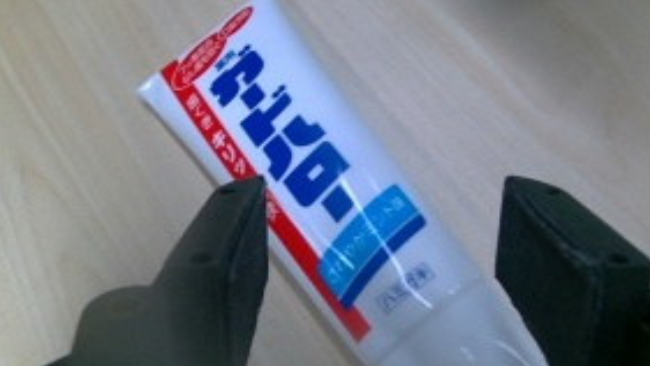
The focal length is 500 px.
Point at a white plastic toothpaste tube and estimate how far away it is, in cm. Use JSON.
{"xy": [248, 103], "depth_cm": 15.6}
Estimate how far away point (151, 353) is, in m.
0.060
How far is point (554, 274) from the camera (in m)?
0.075
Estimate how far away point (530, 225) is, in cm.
8.0
